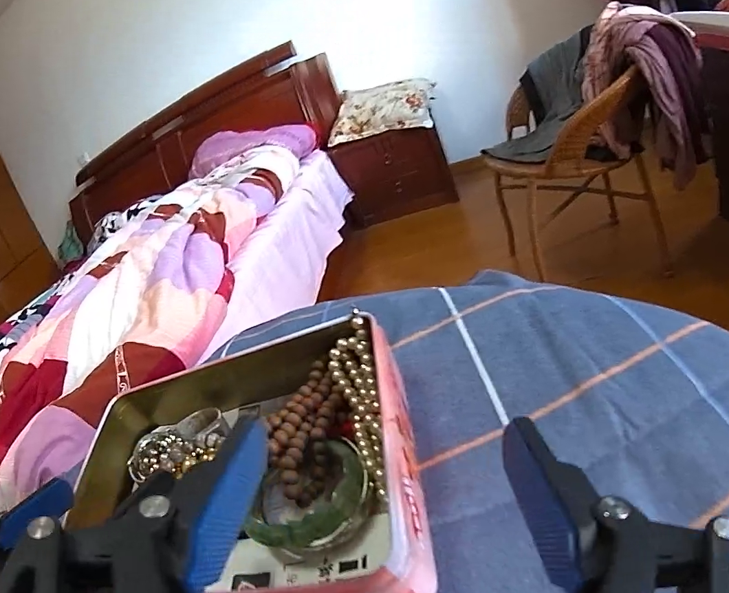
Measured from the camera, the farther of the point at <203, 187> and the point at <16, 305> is the point at <16, 305>.
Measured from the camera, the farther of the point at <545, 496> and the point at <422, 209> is the point at <422, 209>.
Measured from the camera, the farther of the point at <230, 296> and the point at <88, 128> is the point at <88, 128>.
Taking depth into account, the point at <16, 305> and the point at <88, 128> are 1.44 m apart.
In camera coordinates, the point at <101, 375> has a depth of 0.57 m.
